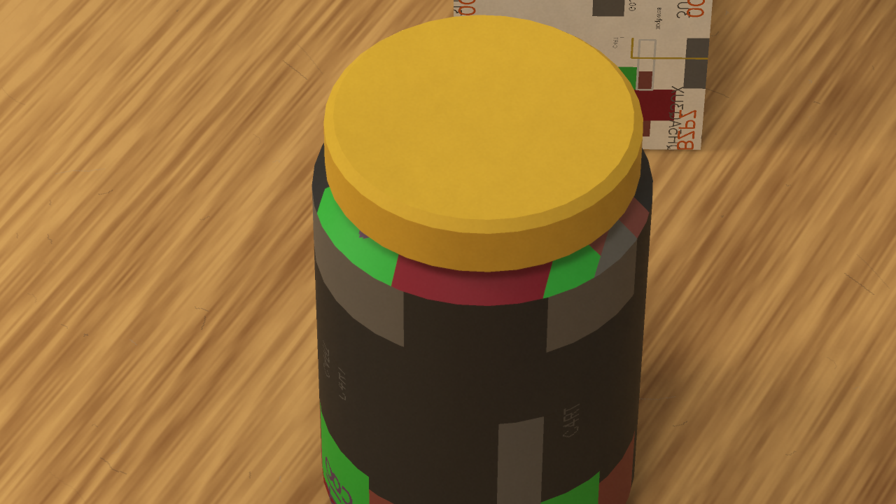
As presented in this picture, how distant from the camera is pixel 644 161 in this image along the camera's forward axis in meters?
0.707

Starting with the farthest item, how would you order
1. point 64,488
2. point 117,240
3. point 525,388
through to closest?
point 117,240 > point 64,488 > point 525,388

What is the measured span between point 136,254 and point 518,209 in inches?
7.03

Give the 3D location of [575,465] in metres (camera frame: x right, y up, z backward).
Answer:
(0.028, -0.047, -0.723)

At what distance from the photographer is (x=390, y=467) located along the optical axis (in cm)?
72.3

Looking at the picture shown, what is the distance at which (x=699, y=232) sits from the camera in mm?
828

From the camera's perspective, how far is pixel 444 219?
66.8 cm

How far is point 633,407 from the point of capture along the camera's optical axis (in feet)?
2.413

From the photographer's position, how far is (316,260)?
0.711 metres

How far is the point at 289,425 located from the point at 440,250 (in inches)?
4.82

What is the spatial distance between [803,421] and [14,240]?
20.2 cm

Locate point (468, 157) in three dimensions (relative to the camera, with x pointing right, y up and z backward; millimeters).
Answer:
(4, 20, -680)

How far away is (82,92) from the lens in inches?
34.01

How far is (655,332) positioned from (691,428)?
32mm

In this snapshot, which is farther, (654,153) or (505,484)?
(654,153)

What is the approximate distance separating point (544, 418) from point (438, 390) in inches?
0.98

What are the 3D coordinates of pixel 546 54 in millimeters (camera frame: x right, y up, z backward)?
(21, 42, -702)

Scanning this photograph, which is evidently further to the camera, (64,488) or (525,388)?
(64,488)

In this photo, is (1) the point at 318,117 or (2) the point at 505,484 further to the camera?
(1) the point at 318,117

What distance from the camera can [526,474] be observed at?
71.7 cm

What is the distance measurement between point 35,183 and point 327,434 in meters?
0.138

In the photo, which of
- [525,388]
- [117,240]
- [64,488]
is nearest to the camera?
[525,388]

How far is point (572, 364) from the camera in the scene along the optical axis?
698mm
